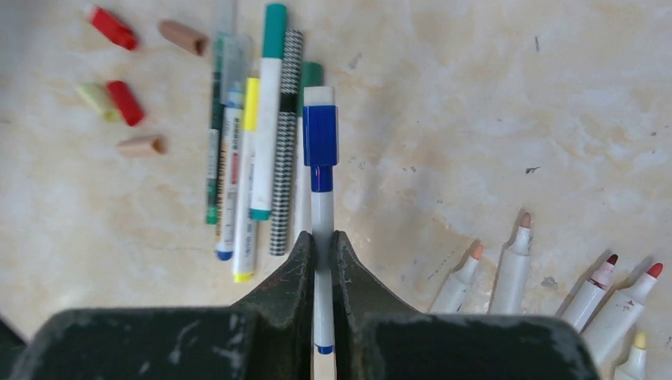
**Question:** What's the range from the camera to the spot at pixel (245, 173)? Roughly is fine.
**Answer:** Depth: 21cm.

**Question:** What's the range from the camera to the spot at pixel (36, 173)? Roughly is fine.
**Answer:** Depth: 27cm.

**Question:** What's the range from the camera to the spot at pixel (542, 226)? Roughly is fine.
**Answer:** Depth: 18cm.

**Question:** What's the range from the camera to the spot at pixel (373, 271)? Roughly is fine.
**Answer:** Depth: 20cm.

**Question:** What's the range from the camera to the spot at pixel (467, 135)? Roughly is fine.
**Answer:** Depth: 18cm.

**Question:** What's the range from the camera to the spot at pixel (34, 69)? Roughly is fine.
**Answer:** Depth: 26cm.

